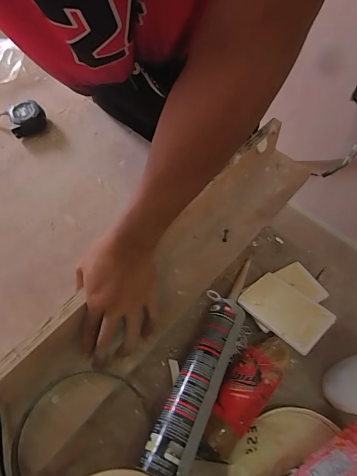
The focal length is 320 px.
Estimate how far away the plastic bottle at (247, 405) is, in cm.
42.1
